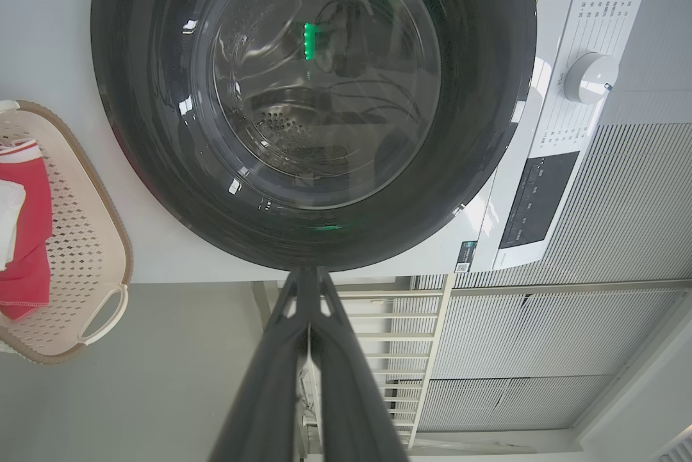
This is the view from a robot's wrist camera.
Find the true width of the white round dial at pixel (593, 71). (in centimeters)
Just about 5.6 centimeters.
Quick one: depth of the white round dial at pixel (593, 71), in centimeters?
About 37.4 centimeters from the camera.
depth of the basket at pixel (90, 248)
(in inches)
That's 20.2 inches.
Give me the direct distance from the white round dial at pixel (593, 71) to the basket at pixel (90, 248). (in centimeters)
Around 77.8 centimeters, point to point.
